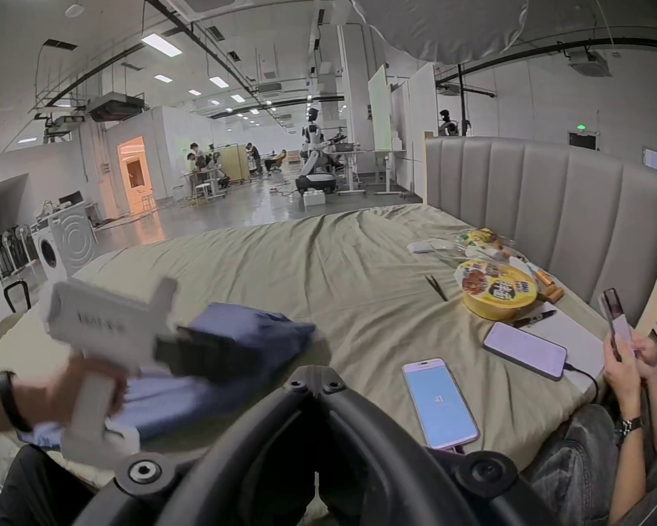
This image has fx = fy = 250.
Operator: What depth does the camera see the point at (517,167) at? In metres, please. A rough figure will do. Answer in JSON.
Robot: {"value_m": 0.57}
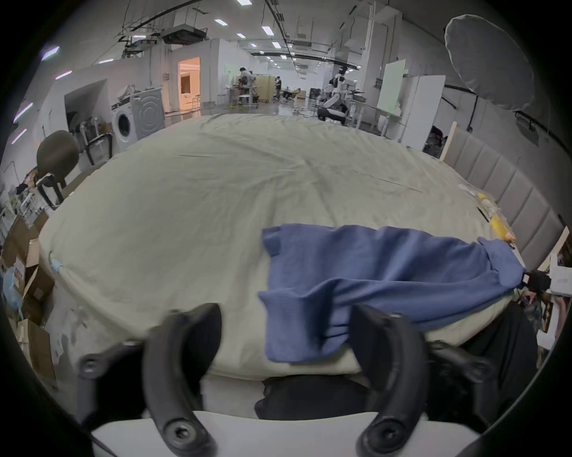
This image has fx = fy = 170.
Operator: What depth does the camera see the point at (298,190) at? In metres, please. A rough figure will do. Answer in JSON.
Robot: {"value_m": 0.28}
